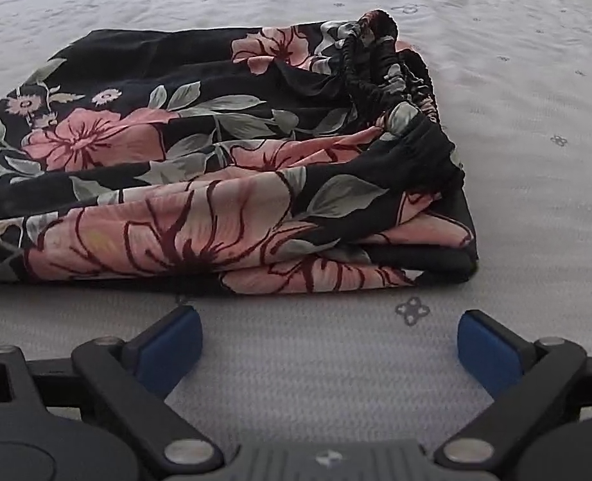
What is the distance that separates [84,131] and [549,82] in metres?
0.37

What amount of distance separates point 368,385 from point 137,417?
93 mm

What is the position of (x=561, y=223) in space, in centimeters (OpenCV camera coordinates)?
(13.1, -0.6, 21.3)

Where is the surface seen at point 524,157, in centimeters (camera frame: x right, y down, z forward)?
(13.7, -4.8, 26.3)

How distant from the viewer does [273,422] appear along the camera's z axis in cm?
13.7

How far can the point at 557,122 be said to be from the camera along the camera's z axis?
11.87 inches

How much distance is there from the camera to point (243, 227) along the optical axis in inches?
6.52

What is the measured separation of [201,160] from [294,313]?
9.4 cm

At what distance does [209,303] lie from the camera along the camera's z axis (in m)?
0.17

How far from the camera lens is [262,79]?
0.951ft

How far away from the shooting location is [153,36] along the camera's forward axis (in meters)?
0.37

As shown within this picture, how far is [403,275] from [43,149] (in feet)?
0.70

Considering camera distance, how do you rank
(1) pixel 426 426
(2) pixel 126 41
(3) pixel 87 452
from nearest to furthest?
(3) pixel 87 452 → (1) pixel 426 426 → (2) pixel 126 41

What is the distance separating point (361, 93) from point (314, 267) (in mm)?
98

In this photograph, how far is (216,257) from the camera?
0.535 feet

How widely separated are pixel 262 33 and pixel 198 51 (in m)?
0.05

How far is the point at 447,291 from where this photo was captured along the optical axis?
17.5cm

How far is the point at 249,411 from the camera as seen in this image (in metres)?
0.14

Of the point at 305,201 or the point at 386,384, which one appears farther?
the point at 305,201

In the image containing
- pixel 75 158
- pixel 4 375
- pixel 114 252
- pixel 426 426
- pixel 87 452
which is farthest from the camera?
pixel 75 158

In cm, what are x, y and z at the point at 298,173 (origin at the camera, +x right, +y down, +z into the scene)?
(0.1, -2.4, 16.8)

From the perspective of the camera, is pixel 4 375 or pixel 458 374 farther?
pixel 458 374
